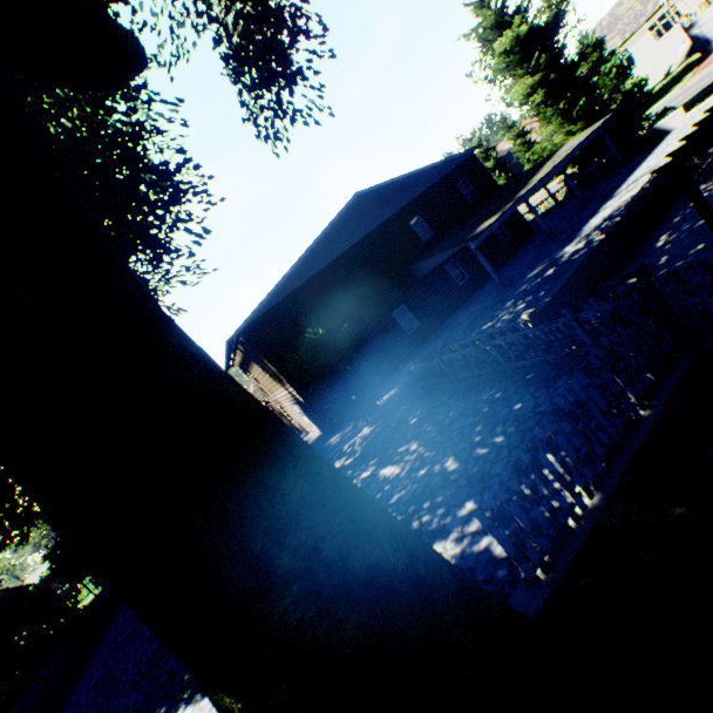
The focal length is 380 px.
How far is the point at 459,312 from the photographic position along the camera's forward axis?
22.1m

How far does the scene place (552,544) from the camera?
497 centimetres

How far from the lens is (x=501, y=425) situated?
8352mm

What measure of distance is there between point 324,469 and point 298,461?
0.23 metres

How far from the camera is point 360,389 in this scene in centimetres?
1577

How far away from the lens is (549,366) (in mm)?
8923

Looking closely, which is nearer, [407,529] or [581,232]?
[407,529]

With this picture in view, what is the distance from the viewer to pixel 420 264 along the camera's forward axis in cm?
2151

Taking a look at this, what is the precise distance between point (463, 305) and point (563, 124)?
15644 mm

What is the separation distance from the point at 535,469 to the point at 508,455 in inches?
100

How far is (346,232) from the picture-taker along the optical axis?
21.5m

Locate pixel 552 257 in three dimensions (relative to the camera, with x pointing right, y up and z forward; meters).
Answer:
(9.00, 4.56, 17.25)

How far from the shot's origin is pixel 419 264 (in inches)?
849

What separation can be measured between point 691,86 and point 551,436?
1715 inches

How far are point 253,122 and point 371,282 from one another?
1094 centimetres

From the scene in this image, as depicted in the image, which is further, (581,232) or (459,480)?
(581,232)

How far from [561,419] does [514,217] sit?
81.7 ft

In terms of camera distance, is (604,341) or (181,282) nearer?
(604,341)

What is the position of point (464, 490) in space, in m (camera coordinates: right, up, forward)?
(2.10, -2.59, 7.31)

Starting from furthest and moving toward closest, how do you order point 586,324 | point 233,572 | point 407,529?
1. point 586,324
2. point 407,529
3. point 233,572

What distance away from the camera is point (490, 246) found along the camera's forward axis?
24936mm

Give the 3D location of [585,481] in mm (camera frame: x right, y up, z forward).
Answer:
(3081, -1675, 5095)

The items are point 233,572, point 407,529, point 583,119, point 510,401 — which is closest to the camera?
point 233,572
